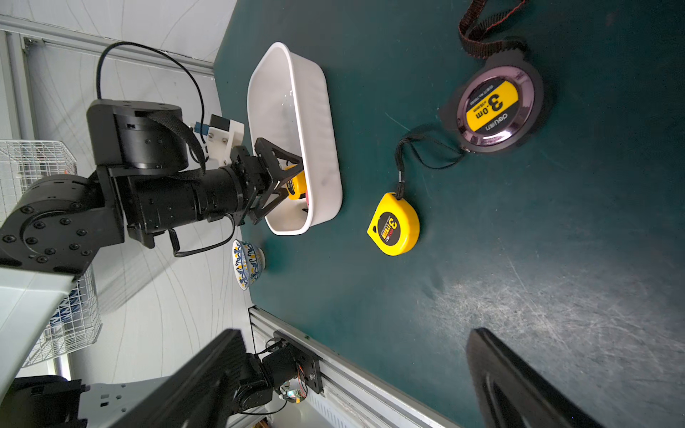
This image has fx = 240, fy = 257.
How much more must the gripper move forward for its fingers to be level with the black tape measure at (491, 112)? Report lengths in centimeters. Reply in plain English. In the pointing direction, the distance still to close between the jaws and the black tape measure at (491, 112) is 11.9 cm.
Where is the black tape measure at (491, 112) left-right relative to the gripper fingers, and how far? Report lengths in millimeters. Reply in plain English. The lateral move that lines the hand up with the black tape measure at (491, 112) is 98 mm to the right.
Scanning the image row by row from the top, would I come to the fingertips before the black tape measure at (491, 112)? No.
